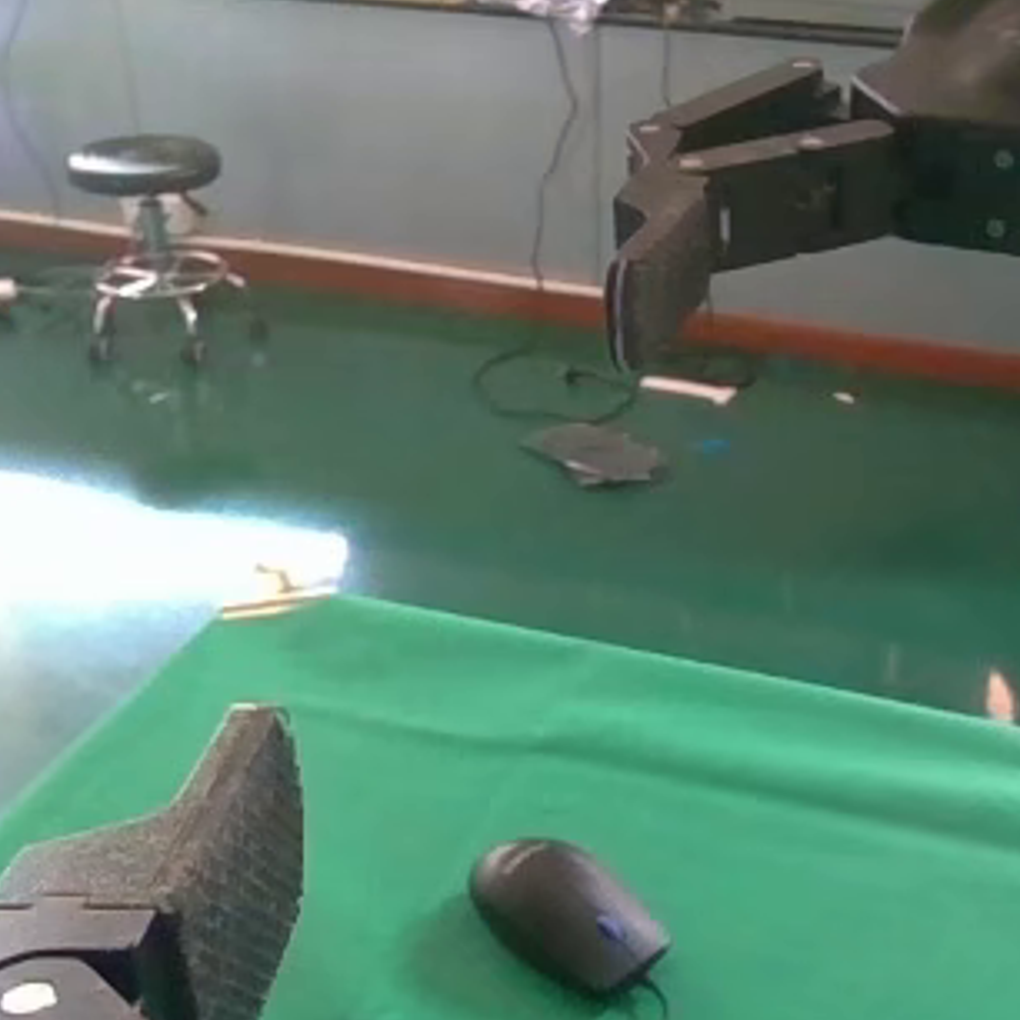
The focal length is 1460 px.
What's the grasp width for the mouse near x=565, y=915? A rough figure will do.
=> Close to 6 centimetres.
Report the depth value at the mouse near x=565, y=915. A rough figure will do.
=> Roughly 69 centimetres from the viewpoint.
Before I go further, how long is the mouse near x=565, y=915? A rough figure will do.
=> 10 centimetres, roughly.
